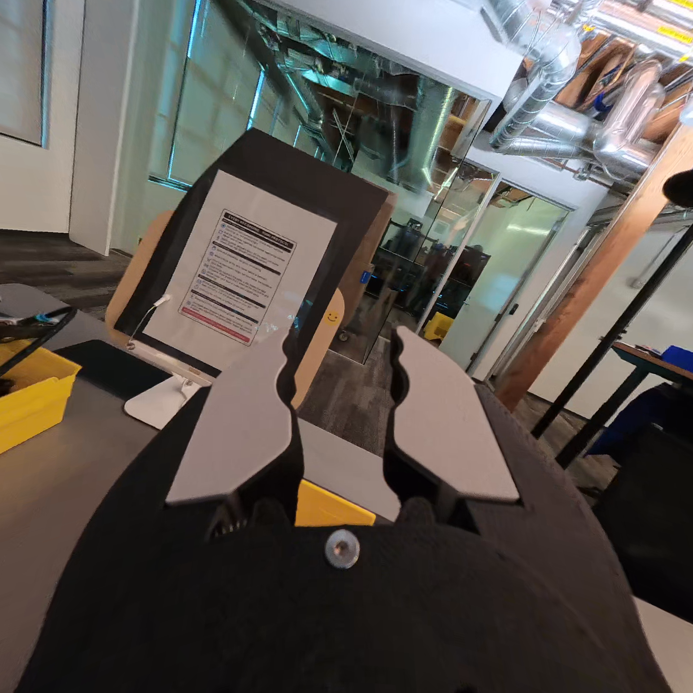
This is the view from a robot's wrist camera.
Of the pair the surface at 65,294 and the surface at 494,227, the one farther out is the surface at 494,227.
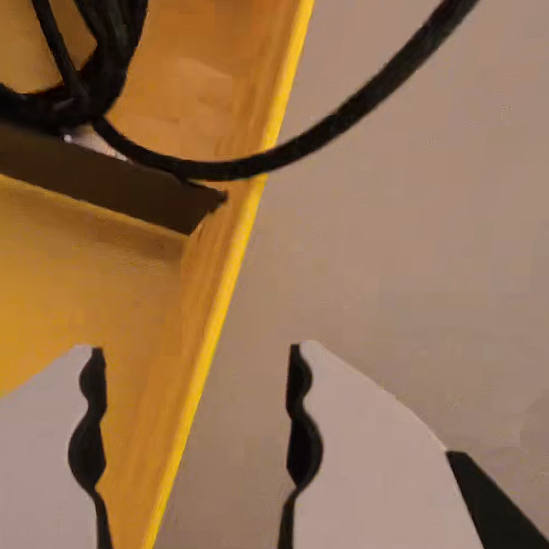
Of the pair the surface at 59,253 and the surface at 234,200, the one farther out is the surface at 59,253.
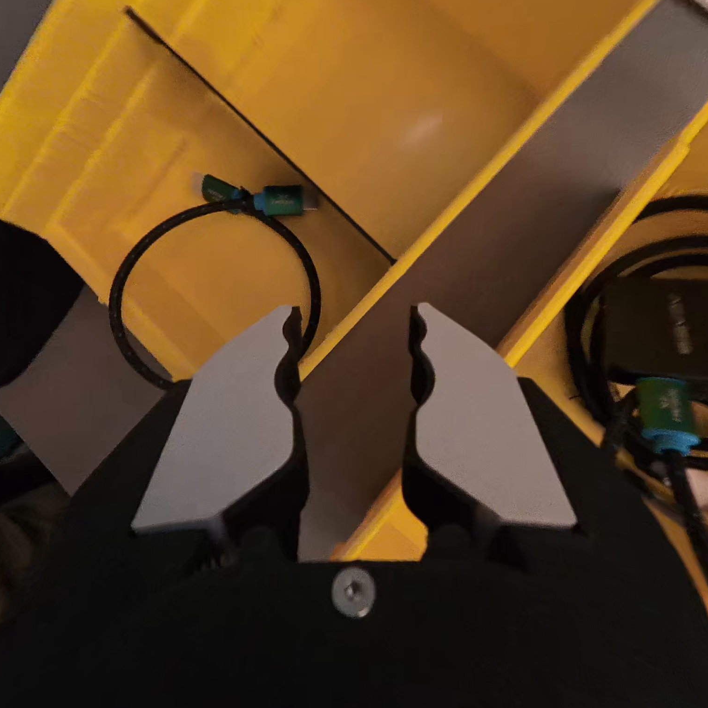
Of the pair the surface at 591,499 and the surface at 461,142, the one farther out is the surface at 461,142.
